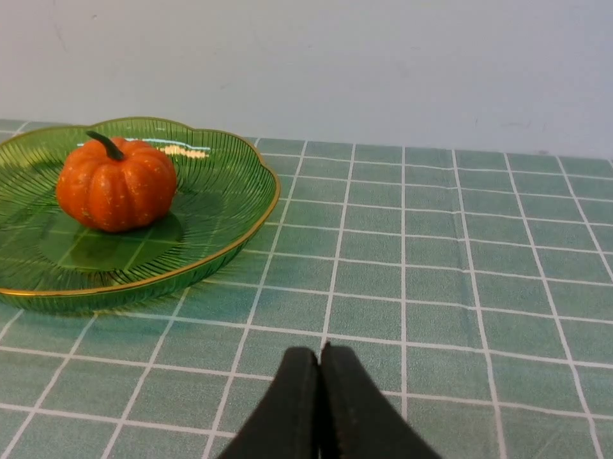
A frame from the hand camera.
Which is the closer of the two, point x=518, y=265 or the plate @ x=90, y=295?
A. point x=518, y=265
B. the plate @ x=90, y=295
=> B.
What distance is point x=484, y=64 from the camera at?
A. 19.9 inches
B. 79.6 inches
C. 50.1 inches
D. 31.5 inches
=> A.
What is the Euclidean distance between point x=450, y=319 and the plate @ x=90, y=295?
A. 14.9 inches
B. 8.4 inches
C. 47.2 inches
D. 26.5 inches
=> B.
